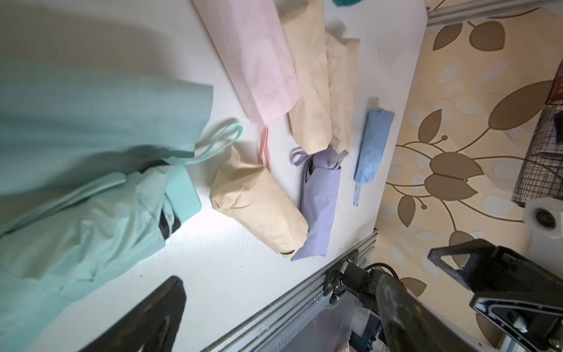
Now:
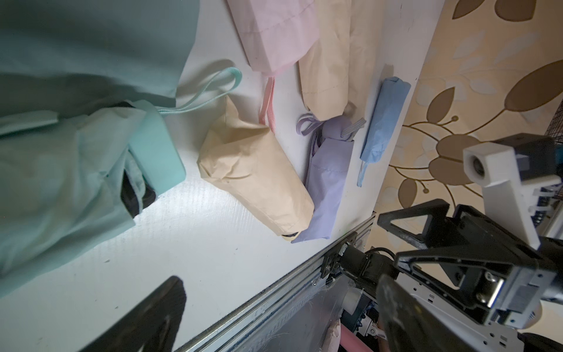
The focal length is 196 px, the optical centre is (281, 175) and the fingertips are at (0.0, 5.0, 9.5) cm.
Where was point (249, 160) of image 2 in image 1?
[248, 193]
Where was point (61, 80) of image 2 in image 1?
[125, 151]
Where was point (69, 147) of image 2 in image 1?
[132, 196]
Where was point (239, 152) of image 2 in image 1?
[241, 188]
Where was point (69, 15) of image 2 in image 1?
[132, 113]
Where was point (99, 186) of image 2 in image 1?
[148, 220]
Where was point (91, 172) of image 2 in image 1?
[144, 211]
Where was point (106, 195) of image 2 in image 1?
[151, 226]
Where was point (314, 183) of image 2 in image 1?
[308, 206]
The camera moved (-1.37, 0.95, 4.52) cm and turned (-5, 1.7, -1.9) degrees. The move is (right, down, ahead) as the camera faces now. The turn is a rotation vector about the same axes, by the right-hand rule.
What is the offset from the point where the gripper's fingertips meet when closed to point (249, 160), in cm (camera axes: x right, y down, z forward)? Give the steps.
Match in image 1: (248, 193)
Lens distortion: small, but non-square pixels can throw off triangulation
Depth ≈ 15.1 cm
Right of the camera = (x − centre x) × depth / focal length = (249 − 281) × 15.1 / 196 = -2.5 cm
Down from the camera = (y − centre y) × depth / focal length = (160 − 175) × 15.1 / 196 = -1.2 cm
From the fingertips = (right, down, depth) − fingertips = (-2.5, -1.2, 15.1) − (0.0, 5.0, 9.5) = (-2.5, -6.2, 5.6) cm
Is that point where the fingertips would close? no
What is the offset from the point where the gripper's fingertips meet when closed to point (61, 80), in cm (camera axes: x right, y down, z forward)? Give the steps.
Match in image 1: (125, 151)
Lens distortion: small
With the camera's turn undone = (125, 151) rotated by (5, -1.7, 1.9) degrees = (114, 127)
Shift in x = 114 − 61 = 53 px
Pixels from centre = 114 − 281 = -167 px
Depth = (focal length × move right − pixels from centre × move ahead) / shift = (196 × (-1.37) − (-167) × 4.52) / 53 = (-268.52 − (-754.84)) / 53 = 486.32 / 53 = 9.2 cm
Right of the camera ≈ -10.3 cm
Down from the camera ≈ -4.2 cm
From the fingertips = (right, down, depth) − fingertips = (-10.3, -4.2, 9.2) − (0.0, 5.0, 9.5) = (-10.3, -9.2, -0.3) cm
Is that point where the fingertips would close? no
